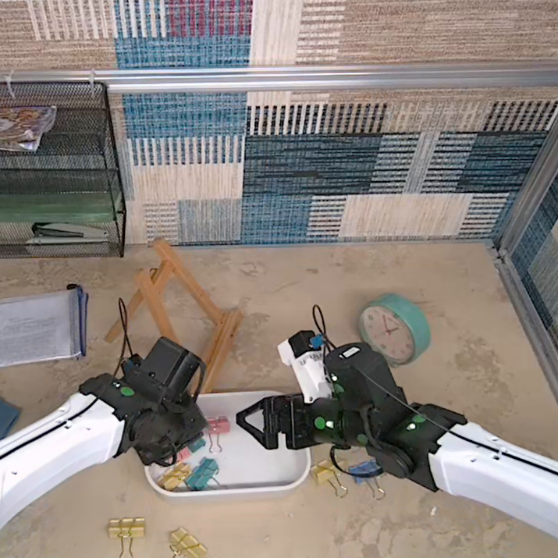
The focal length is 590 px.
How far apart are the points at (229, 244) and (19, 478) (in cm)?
84.2
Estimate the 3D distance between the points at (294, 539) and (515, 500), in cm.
40.1
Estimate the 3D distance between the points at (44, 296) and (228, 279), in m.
0.365
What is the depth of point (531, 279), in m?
1.183
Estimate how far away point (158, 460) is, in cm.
78.1
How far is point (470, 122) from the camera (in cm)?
105.3
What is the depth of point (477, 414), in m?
0.990
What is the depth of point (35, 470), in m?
0.505
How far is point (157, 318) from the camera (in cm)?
89.1
